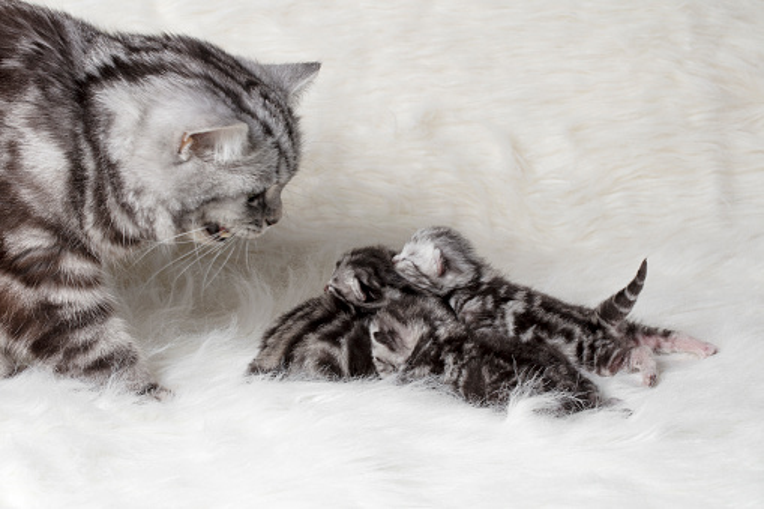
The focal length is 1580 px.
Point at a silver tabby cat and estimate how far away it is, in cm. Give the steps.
Location: (539, 311)
Edge pixels: (395, 257), (704, 356)
Apparent size = √((704 − 395)² + (356 − 257)²) = 324 px
True size ≈ 17.0 cm
Distance = focal length × true size / apparent size = 1580 × 17.0 / 324 = 82.9 cm
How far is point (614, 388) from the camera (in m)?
0.784
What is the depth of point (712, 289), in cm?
92.6
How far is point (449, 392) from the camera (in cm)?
78.0
